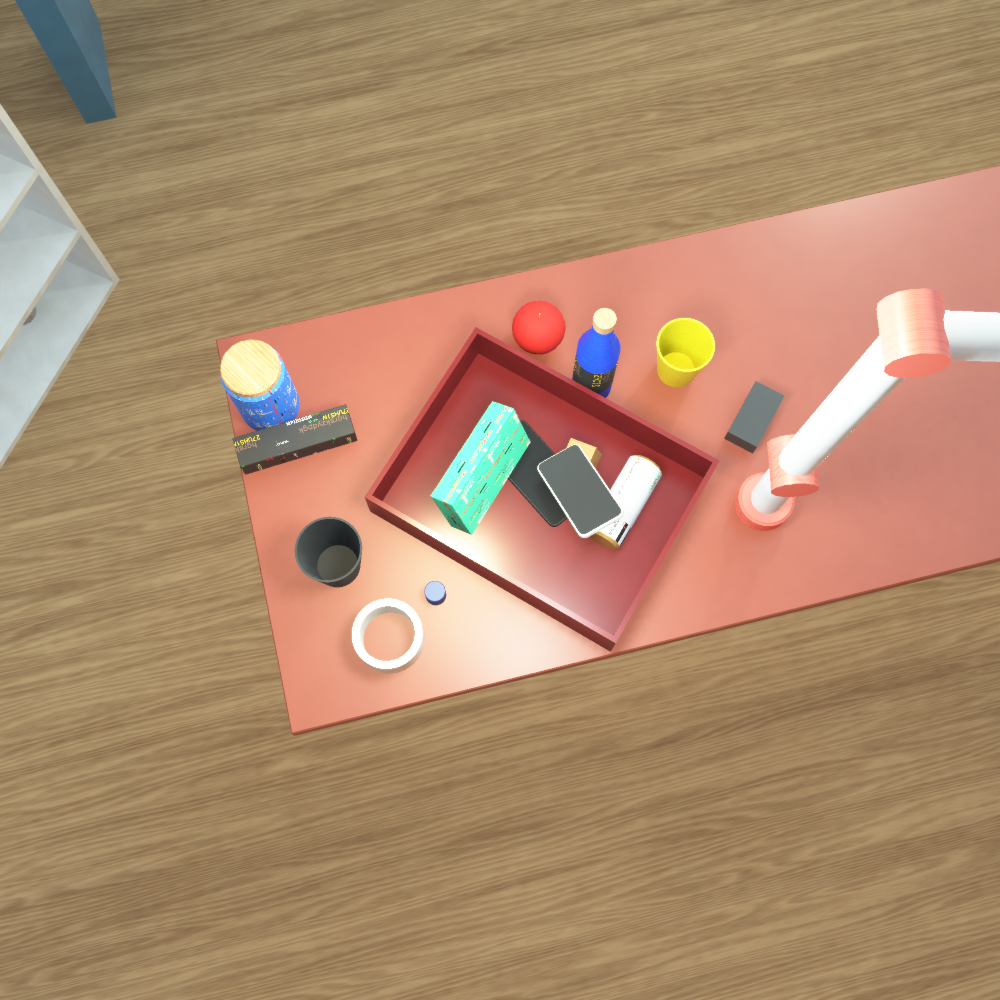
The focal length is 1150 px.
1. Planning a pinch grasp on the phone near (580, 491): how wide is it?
0.07 m.
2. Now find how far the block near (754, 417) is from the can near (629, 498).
0.23 m.
